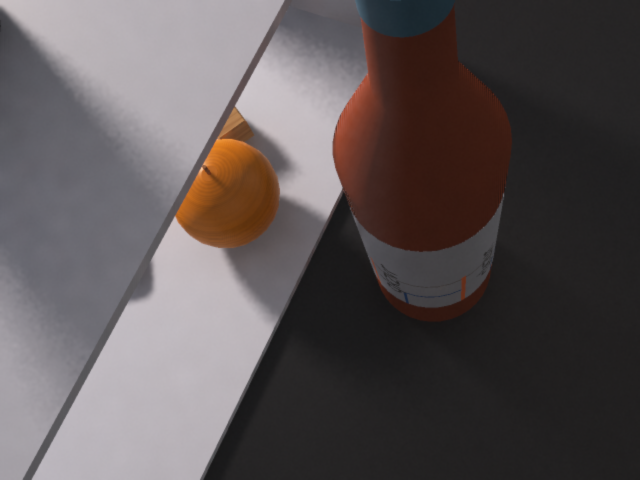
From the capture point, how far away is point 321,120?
520 millimetres

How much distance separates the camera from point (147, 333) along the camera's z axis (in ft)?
1.609

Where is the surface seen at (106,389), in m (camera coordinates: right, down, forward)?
(-0.145, 0.102, 0.483)

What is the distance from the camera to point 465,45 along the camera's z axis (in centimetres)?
52.6

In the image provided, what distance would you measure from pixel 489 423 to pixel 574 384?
5.7 centimetres

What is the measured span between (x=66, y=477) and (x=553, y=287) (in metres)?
0.342

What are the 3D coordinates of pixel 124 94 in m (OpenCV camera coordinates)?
(-0.087, -0.065, 0.316)

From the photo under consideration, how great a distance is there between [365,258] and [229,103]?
20.7cm

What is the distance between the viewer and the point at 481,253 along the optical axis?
1.185 ft

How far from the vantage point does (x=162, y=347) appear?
1.592 feet

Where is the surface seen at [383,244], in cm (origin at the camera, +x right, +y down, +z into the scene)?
(3.0, 0.2, 33.3)

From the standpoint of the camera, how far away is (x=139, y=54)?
0.321 meters

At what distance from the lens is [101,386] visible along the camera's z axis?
0.484 metres

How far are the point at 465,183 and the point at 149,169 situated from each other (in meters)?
0.132

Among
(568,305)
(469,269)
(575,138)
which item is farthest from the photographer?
(575,138)

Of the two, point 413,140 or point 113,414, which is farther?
point 113,414

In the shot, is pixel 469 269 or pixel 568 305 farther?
pixel 568 305

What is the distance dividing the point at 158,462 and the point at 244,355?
87mm

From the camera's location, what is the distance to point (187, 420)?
18.34 inches

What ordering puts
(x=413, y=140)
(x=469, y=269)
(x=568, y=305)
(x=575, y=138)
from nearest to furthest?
(x=413, y=140)
(x=469, y=269)
(x=568, y=305)
(x=575, y=138)

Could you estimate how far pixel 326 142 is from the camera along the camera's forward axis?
1.685 ft

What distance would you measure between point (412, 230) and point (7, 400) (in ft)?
0.577
